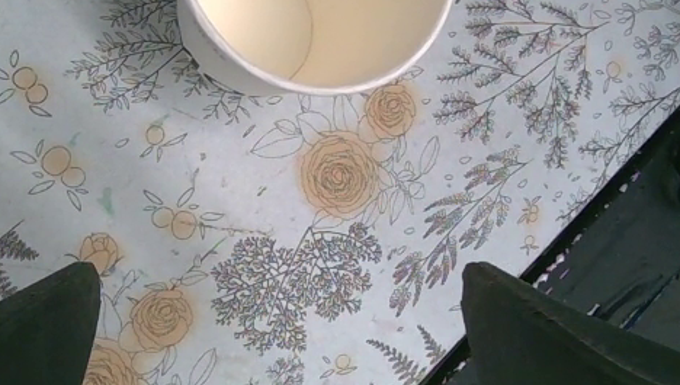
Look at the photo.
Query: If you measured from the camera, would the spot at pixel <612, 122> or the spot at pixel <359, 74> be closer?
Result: spot at pixel <359, 74>
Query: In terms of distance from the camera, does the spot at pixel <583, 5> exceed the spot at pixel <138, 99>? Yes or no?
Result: yes
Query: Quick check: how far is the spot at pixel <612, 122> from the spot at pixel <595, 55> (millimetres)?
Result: 39
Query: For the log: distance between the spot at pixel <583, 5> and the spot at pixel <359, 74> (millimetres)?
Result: 207
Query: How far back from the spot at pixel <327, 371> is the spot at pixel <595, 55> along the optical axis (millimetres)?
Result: 52
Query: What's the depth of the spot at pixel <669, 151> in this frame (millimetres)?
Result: 373
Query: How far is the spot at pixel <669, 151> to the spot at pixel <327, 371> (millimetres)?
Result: 234
